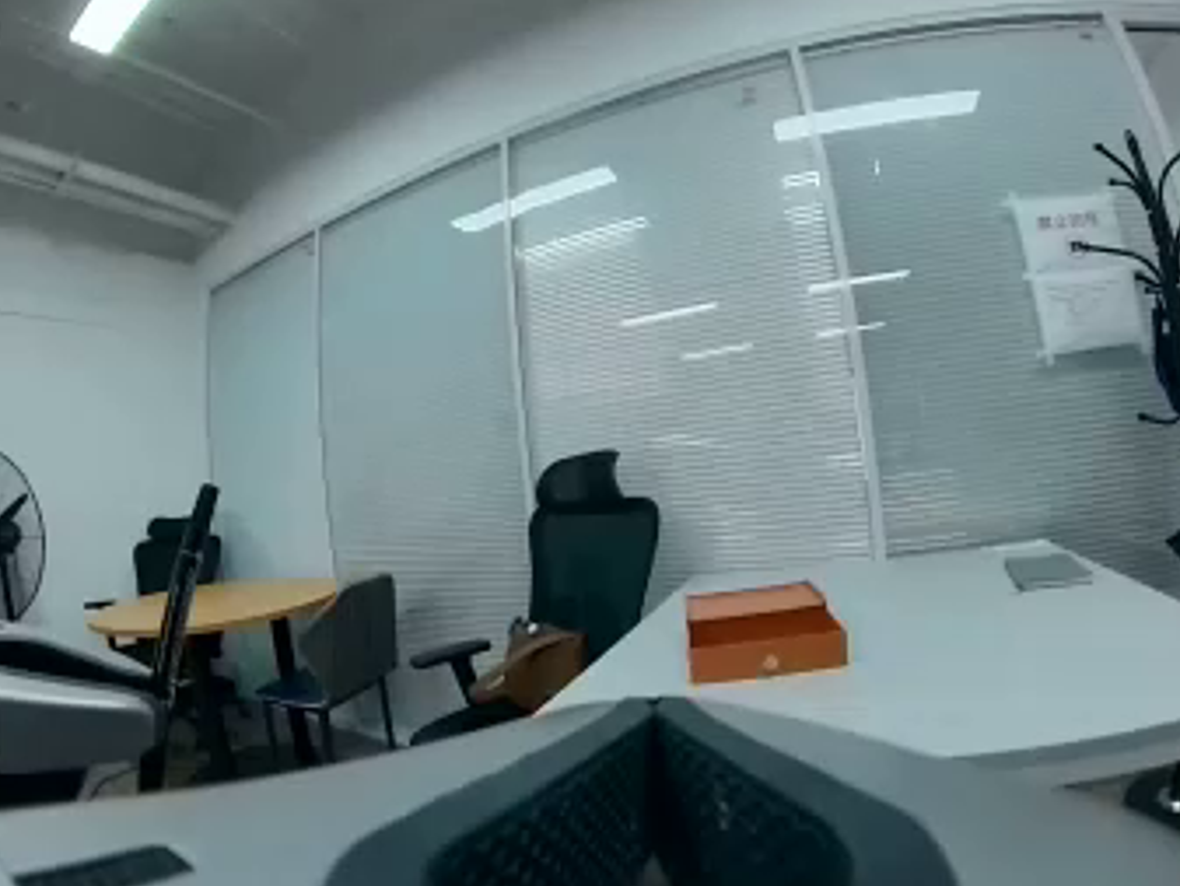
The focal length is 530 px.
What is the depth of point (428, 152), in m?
2.07
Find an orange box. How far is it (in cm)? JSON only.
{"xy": [796, 646], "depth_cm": 73.8}
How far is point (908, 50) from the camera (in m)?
1.43
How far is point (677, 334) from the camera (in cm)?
165.0
